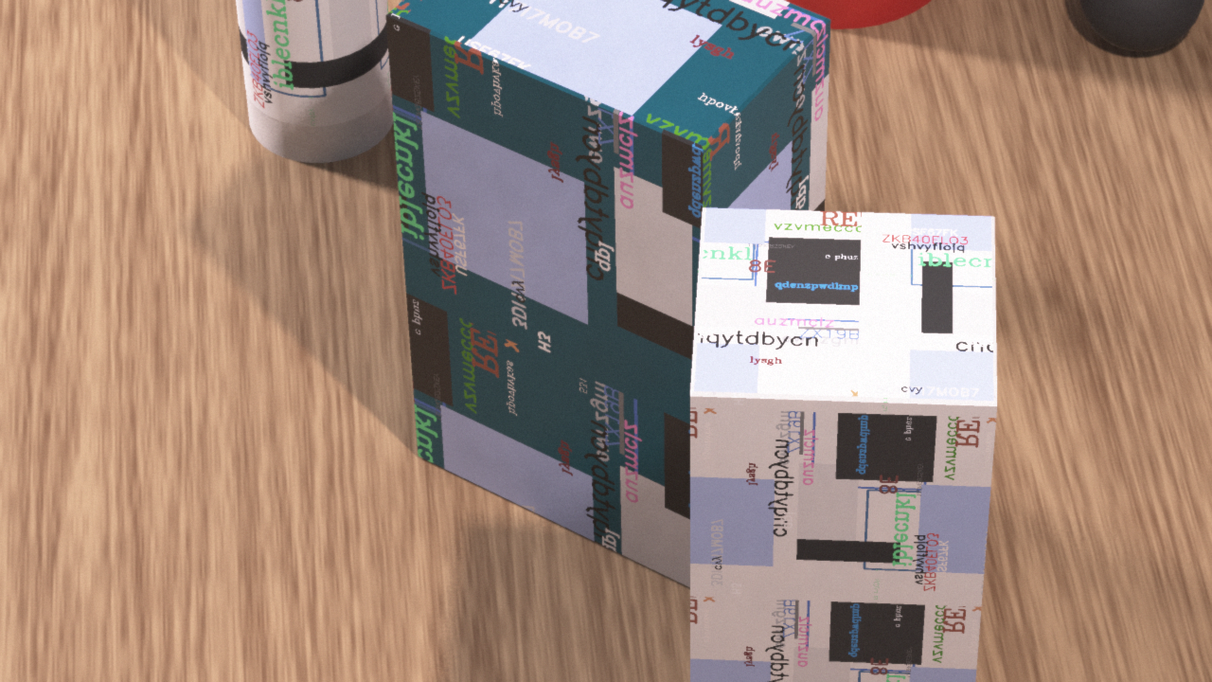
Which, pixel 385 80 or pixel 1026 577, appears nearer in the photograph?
pixel 1026 577

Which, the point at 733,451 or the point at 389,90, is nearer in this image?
the point at 733,451

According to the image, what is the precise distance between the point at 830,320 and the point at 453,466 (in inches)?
9.97

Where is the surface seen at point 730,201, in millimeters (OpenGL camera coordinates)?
(31, 35, -960)

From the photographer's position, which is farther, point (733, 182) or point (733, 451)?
point (733, 182)

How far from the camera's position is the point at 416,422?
1.077 m

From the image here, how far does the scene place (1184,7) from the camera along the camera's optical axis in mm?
1186

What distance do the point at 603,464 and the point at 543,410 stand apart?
0.072ft

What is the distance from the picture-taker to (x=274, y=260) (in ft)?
3.762

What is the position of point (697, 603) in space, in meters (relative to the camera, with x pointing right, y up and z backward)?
(0.021, -0.061, -0.879)

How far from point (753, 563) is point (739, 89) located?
0.139m

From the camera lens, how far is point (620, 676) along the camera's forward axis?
3.369 feet

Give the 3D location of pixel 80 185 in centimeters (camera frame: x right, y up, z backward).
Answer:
(-16.2, 4.8, -117.2)

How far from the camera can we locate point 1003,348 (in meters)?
1.115

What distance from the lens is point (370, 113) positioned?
117.3 cm

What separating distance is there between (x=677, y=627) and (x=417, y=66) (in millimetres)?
174

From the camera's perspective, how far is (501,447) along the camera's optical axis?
1.060 meters

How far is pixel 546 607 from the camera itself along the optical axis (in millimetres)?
1045

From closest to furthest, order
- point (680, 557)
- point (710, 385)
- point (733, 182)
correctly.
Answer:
point (710, 385), point (733, 182), point (680, 557)

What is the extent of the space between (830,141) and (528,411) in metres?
0.185

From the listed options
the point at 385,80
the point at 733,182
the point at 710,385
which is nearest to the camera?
the point at 710,385

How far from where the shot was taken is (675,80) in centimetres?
95.2

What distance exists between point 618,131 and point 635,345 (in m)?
0.072
